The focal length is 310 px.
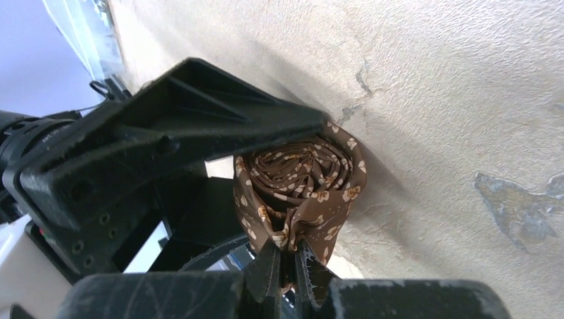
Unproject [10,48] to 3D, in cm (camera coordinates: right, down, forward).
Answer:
(-53.8, -22.0, 62.6)

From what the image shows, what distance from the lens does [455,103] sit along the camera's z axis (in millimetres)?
109

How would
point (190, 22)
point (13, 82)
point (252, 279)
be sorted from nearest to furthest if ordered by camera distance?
point (252, 279) < point (190, 22) < point (13, 82)

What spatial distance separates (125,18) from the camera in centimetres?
37.0

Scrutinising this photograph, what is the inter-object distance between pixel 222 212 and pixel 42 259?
9.0 cm

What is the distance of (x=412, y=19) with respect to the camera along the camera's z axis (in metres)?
0.109

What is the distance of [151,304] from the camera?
0.032 metres

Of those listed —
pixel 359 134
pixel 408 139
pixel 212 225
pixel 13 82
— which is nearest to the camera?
pixel 408 139

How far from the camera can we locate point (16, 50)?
0.634 meters

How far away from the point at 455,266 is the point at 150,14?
12.95 inches

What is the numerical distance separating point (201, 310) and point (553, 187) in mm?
115

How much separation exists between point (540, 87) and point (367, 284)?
95 mm

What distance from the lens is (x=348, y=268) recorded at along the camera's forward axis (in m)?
0.217

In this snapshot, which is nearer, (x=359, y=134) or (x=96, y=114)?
(x=96, y=114)

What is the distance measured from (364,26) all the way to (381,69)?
0.019m

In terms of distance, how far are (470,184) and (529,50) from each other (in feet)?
0.171

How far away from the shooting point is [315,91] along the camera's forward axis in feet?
0.544

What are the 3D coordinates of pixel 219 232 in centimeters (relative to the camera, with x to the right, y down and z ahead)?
(-3.7, 4.3, 18.1)

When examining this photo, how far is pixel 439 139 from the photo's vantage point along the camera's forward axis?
120 millimetres

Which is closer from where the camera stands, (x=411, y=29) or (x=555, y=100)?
(x=555, y=100)

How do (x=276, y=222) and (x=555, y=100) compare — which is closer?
(x=555, y=100)

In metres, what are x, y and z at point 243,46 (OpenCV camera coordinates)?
(-0.025, -0.074, 0.201)

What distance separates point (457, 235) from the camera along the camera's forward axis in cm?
13.3
